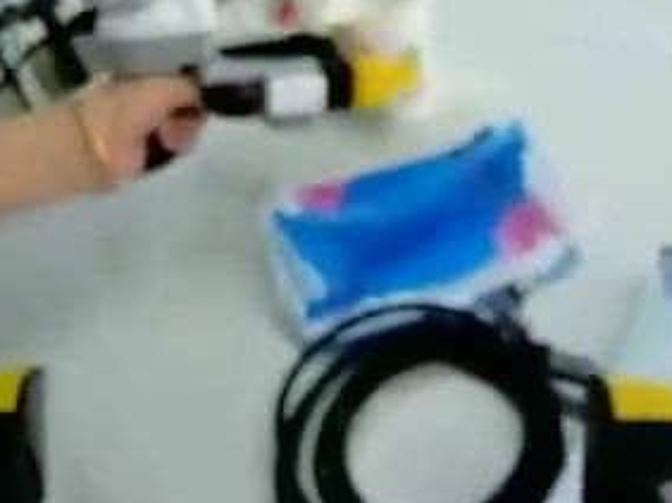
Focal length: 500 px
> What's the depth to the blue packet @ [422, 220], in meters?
~0.230 m.
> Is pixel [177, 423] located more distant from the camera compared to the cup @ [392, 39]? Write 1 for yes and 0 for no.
0
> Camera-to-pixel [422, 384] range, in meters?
~0.200 m.
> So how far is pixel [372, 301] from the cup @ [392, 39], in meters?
~0.158 m.
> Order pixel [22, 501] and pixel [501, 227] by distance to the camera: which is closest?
Pixel [22, 501].
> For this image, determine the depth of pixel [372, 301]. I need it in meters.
~0.224 m.
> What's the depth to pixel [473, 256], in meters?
~0.230 m.
